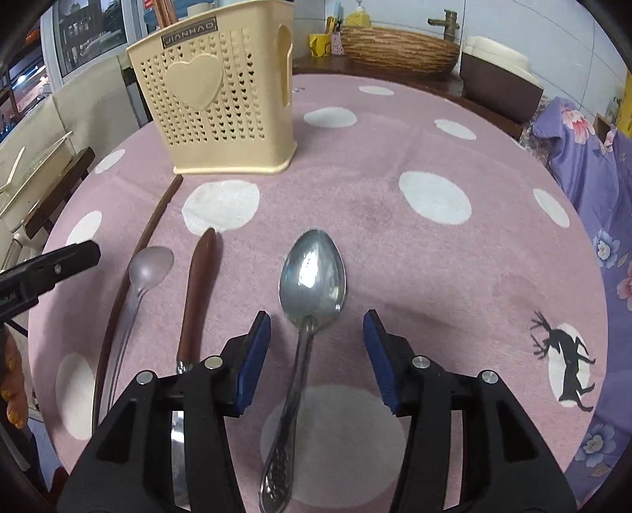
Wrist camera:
Less than 3 inches from the camera: is that where the spot at (147, 291) is? Yes or no? -> no
distance the spot at (147, 291) and the spot at (229, 229)
Use a full sentence. -> The vector from the spot at (147, 291) to the spot at (229, 229) has a length of 3.0 inches.
For this image, determine the depth of the spot at (307, 398). Use a full sentence. -> Along the camera's viewing axis, the spot at (307, 398) is 4.1 inches out.
What distance separates the spot at (353, 264) from the camera? Use a full sentence. -> In camera coordinates, the spot at (353, 264) has a depth of 5.9 inches.
Which one is less deep in the scene, the spot at (287, 87) or the spot at (229, 64)? Use a full sentence. -> Of the spot at (287, 87) and the spot at (229, 64), the lower depth value goes to the spot at (229, 64).
Depth reading at the spot at (229, 229)? Use a full sentence. -> In this image, the depth of the spot at (229, 229) is roughly 6.7 inches.
